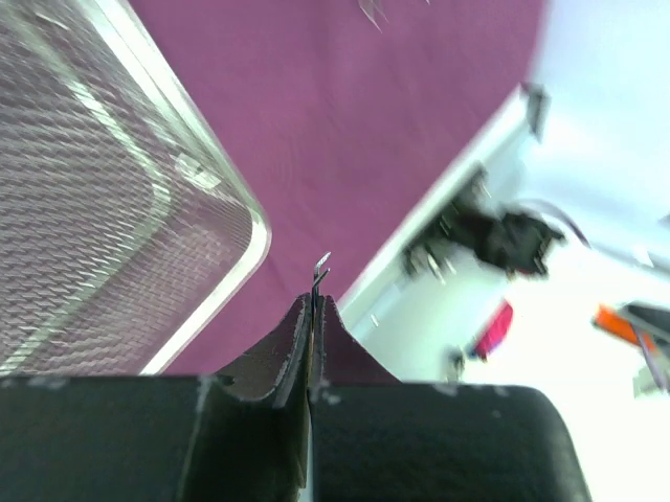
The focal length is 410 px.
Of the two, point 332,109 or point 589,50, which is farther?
point 589,50

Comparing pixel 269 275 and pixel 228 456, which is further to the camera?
pixel 269 275

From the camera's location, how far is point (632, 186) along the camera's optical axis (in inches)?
27.36

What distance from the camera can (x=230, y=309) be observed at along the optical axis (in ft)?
1.114

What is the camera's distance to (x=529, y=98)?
0.666m

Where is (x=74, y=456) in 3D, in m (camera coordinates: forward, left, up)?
(0.029, 0.019, -0.015)

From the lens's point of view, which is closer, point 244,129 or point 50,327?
point 50,327

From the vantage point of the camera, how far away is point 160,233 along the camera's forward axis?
0.847 ft

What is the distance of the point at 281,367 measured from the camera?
82mm

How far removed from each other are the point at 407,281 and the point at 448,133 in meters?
0.210

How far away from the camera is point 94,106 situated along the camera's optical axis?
0.205m

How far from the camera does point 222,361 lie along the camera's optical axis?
357 mm

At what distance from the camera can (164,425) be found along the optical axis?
0.031 metres

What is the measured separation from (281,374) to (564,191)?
2.816 feet

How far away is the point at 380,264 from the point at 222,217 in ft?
0.947

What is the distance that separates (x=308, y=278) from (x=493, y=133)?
15.44 inches

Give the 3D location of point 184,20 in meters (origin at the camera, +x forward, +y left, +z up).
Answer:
(0.224, 0.081, 0.129)

